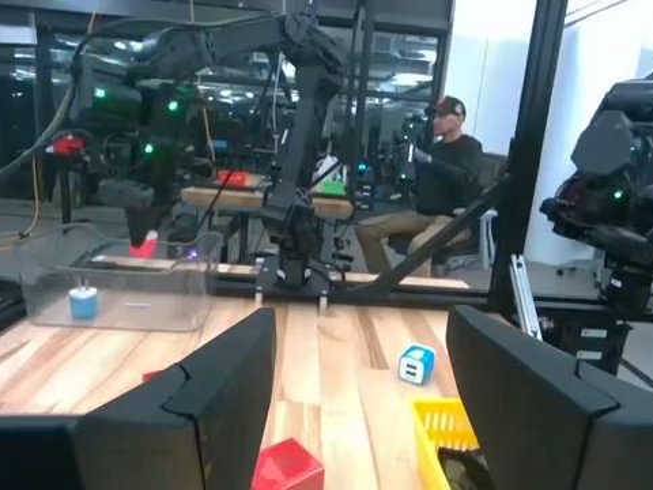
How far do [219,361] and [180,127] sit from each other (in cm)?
53.6

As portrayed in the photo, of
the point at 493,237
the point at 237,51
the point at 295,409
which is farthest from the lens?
the point at 493,237

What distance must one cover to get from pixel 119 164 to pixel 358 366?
1.274 ft

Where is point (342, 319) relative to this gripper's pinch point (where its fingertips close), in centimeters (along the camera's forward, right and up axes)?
(58.9, 1.4, -9.7)

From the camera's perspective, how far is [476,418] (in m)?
0.090

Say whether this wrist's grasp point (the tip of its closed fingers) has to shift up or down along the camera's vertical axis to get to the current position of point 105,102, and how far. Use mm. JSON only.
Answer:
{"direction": "up", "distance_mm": 182}

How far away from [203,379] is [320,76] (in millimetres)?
683

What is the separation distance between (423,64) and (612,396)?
4.704 metres

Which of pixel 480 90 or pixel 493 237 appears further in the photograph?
pixel 480 90

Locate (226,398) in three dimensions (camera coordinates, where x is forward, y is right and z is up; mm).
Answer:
(67, -15, -23)

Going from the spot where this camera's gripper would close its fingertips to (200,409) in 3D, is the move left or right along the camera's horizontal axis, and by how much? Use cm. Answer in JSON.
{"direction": "left", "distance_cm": 2.8}

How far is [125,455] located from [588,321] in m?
0.894

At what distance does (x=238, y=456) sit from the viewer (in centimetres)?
7.5

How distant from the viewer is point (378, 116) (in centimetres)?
375.7

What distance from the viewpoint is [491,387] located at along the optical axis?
8.3 centimetres

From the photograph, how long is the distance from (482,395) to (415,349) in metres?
0.463

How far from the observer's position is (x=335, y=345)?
60.3 centimetres

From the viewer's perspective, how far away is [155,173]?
0.552 m

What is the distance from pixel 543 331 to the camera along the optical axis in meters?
0.782

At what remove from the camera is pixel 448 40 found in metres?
4.254

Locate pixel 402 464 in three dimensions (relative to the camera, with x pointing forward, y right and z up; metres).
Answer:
(0.383, 0.066, -0.193)

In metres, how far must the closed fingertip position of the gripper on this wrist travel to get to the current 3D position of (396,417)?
0.380

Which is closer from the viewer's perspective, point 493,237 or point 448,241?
point 448,241

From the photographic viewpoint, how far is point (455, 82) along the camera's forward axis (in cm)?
435.2

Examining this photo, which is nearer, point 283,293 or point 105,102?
point 105,102

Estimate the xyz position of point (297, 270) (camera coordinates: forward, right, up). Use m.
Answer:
(0.749, -0.050, -0.043)

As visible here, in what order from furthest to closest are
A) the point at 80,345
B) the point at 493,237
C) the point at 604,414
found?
1. the point at 493,237
2. the point at 80,345
3. the point at 604,414
